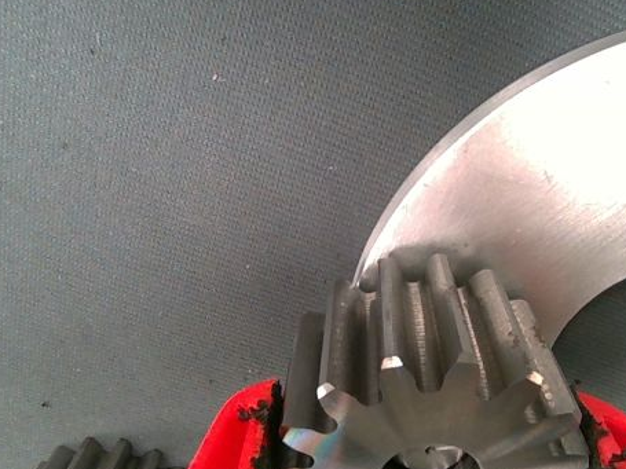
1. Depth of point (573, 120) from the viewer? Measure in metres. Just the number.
0.090
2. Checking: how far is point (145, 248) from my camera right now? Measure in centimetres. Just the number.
11.4
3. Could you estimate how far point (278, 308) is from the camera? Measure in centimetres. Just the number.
11.9
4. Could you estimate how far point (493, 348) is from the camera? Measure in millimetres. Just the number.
77
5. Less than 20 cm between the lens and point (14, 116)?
yes
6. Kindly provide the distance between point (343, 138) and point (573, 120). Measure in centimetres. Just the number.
4.1
